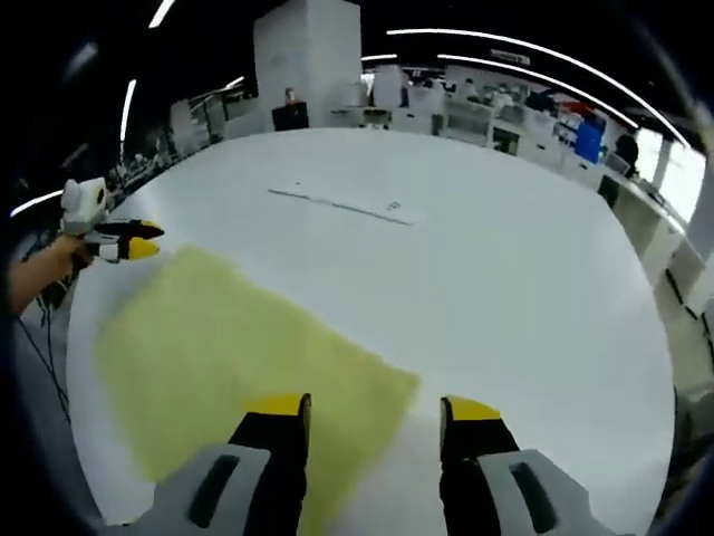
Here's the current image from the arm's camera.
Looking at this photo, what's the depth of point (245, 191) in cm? Roughly 41.0 cm.
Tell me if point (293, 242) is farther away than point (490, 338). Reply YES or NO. YES
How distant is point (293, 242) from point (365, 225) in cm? Roughly 9.0 cm.
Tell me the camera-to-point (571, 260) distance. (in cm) It's 22.9 cm away.
